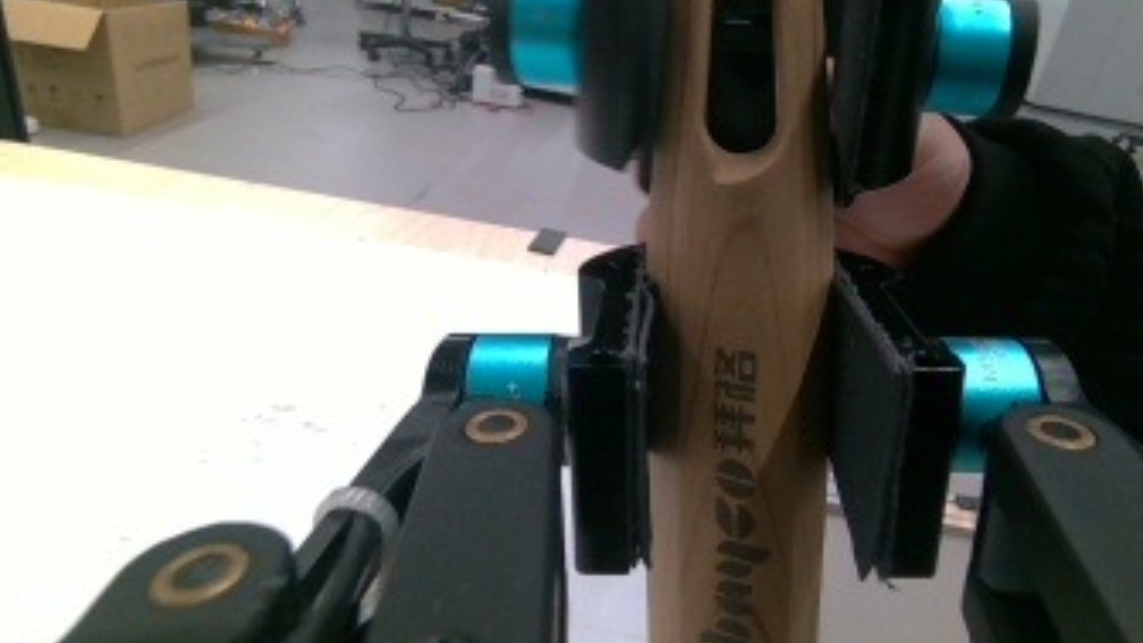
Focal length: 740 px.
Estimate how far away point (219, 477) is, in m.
0.293
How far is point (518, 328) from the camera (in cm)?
44.0
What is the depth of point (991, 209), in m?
0.219
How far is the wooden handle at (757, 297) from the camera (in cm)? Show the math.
True span: about 1.9 cm
Edges: (661, 297), (824, 297)
Apparent span = 824 - 661 = 163 px
Distance = focal length * true span / apparent span = 740 * 1.9 / 163 = 8.6 cm
